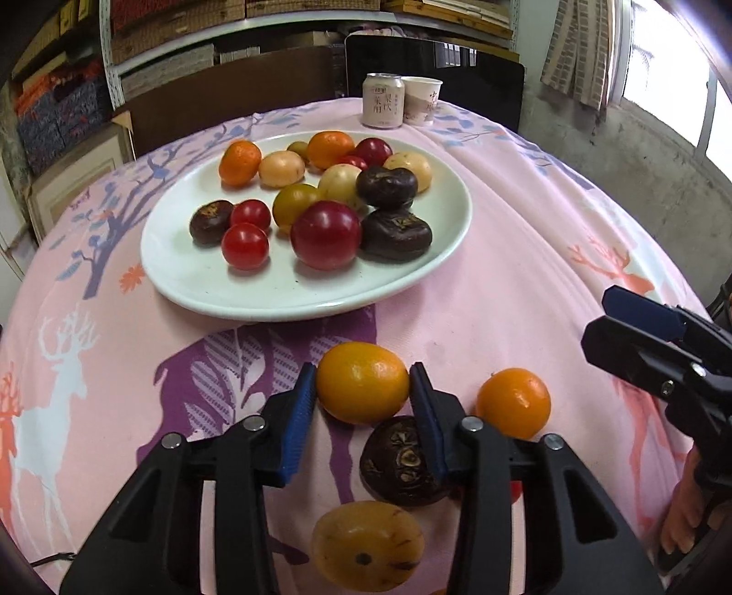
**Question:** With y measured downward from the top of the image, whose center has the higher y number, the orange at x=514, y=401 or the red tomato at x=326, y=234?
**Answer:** the orange

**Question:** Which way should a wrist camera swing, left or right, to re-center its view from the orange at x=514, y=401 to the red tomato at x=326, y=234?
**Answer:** left

